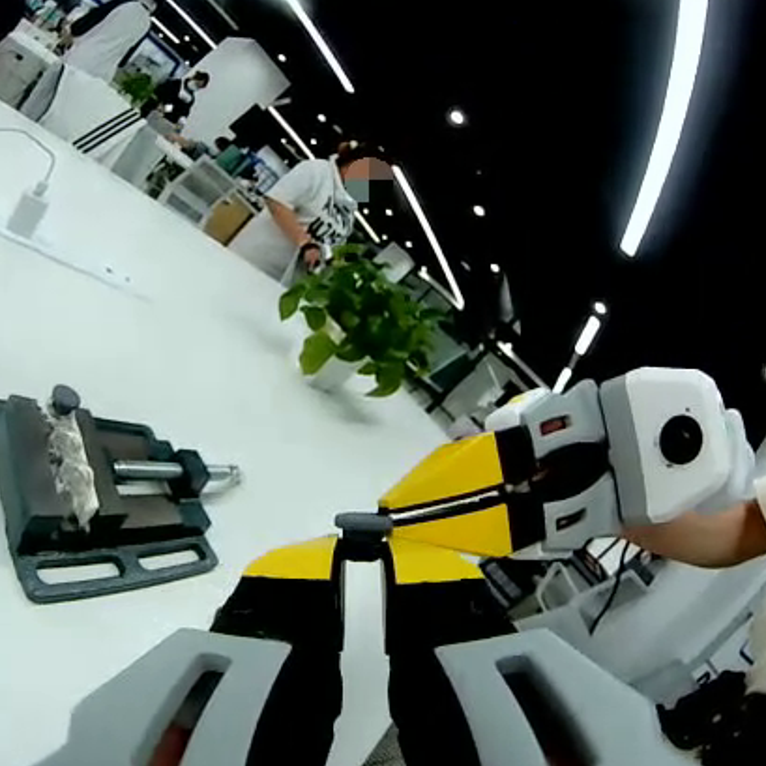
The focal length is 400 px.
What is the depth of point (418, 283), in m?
5.868
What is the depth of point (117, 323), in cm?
39.1
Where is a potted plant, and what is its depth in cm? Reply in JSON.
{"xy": [371, 332], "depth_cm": 77.0}
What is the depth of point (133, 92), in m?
2.197
